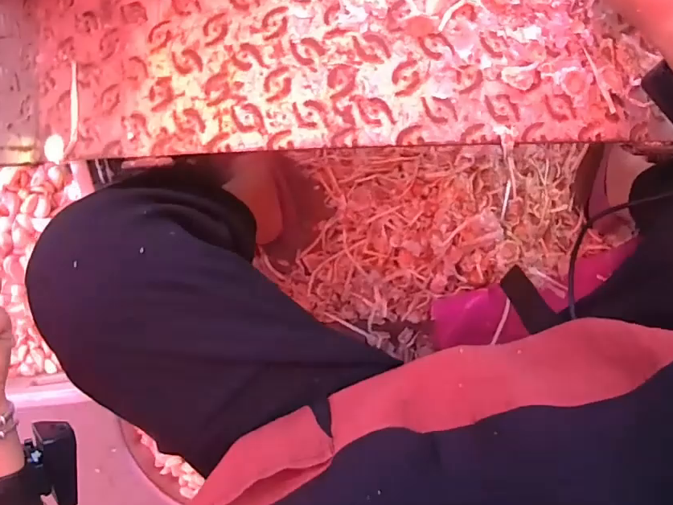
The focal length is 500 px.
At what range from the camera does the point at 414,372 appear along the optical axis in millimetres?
321

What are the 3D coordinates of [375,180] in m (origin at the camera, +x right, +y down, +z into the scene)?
(0.056, -0.101, 0.695)

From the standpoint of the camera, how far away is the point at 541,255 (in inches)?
26.31

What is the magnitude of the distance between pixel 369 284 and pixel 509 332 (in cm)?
22.6

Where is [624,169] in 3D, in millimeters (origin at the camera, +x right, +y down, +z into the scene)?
(407, -99, 603)

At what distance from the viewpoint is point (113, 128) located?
14.83 inches

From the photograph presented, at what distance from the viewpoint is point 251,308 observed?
375mm

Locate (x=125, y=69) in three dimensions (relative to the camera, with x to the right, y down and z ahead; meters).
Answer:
(-0.175, -0.150, 0.366)

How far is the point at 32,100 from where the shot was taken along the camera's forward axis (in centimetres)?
37.1

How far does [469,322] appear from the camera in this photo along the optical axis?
632 mm

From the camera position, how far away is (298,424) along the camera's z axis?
31.6cm

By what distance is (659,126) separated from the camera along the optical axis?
0.337m

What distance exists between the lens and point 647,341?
24.9 centimetres

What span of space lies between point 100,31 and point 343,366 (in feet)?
1.156

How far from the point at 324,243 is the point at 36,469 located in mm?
518
